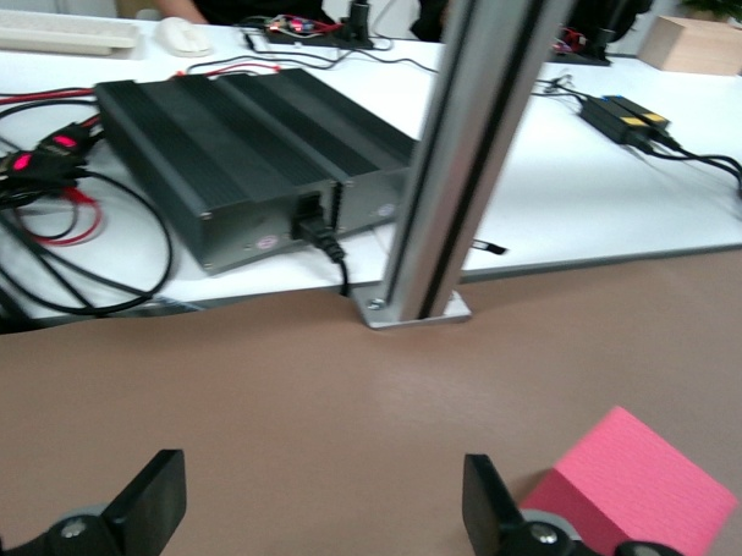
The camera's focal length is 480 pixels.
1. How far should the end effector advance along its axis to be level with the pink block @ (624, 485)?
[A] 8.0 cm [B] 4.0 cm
[B]
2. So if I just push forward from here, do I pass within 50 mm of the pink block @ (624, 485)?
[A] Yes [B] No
[B]
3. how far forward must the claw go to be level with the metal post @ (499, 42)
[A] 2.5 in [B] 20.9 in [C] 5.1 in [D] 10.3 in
[A]
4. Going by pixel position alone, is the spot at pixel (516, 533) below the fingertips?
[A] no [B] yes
[B]
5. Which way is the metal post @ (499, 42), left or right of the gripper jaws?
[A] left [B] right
[B]
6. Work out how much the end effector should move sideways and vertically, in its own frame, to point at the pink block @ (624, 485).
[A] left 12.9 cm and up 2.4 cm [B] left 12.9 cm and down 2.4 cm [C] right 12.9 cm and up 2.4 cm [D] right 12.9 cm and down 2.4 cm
[D]
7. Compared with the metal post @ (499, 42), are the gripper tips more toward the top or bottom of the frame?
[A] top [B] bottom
[B]
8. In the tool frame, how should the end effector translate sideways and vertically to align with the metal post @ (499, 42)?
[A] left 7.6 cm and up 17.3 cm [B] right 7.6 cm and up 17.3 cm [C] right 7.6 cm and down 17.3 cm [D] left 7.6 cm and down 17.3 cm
[B]
